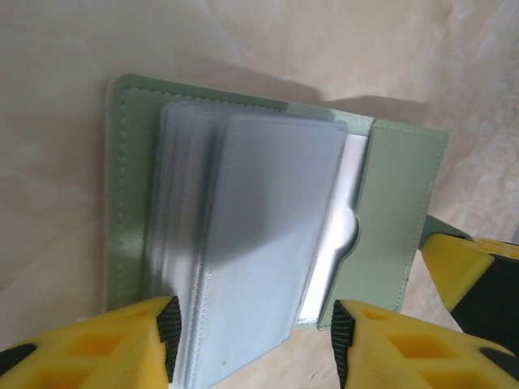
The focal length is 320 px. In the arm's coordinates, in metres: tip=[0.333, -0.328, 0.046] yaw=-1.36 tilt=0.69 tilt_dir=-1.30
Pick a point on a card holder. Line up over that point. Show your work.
Card holder: at (128, 203)
Where the gripper would land: (238, 297)
Error right in the image: about -0.023 m
Error up in the image: about 0.032 m
Image right, in the arm's axes = (cos(yaw), sin(yaw)) = (cos(-1.36), sin(-1.36)) = (0.209, -0.978)
Image up, in the arm's axes = (-sin(yaw), cos(yaw)) = (0.978, 0.209)
Move = error right * image right + error up * image up = -0.023 * (0.209, -0.978) + 0.032 * (0.978, 0.209) = (0.026, 0.029) m
Target = tip + move = (0.333, -0.328) + (0.026, 0.029) = (0.359, -0.299) m
Distance to move = sqrt(0.026^2 + 0.029^2) = 0.039 m
Lined up to begin with (within 0.02 m)? 0.039 >= 0.02, so no
